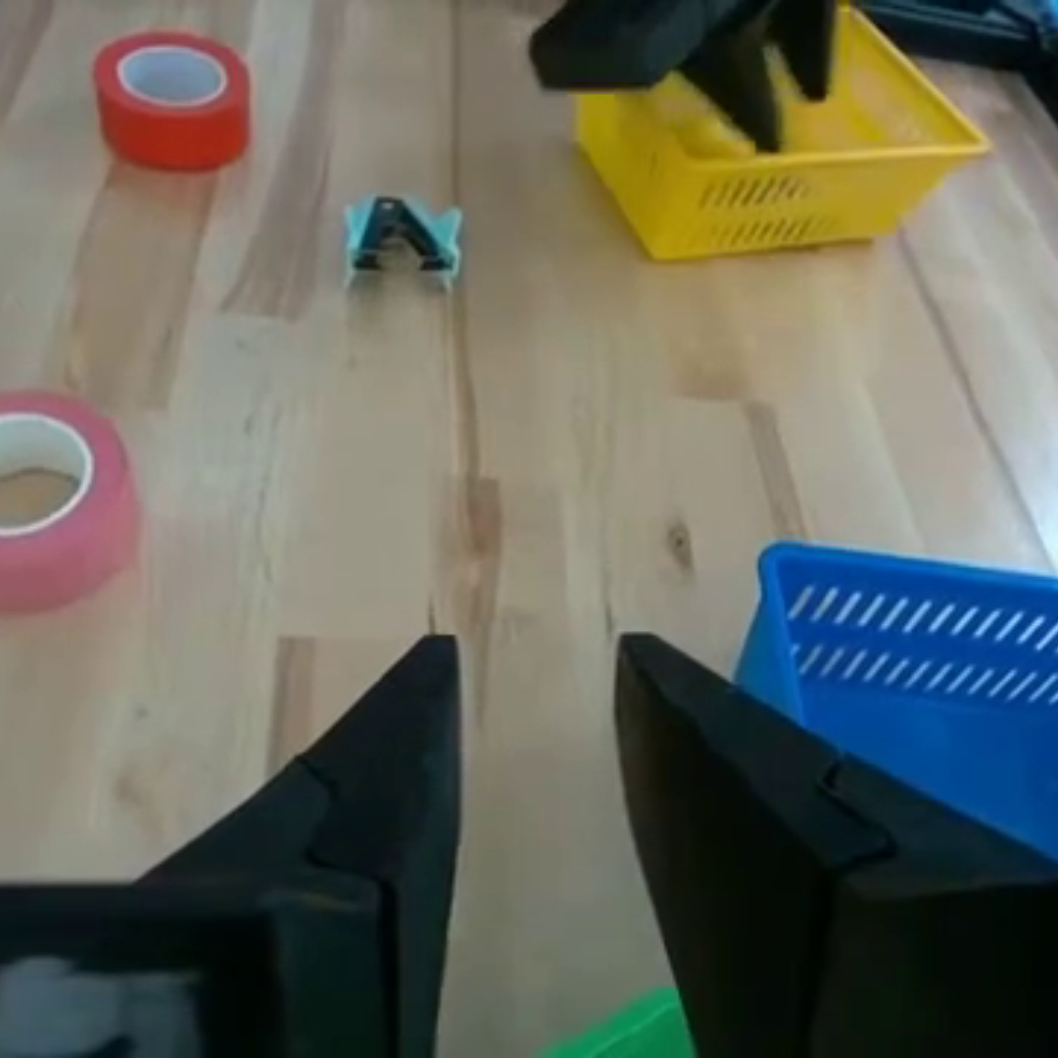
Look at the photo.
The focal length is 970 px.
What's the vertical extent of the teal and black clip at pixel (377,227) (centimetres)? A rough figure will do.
2 centimeters
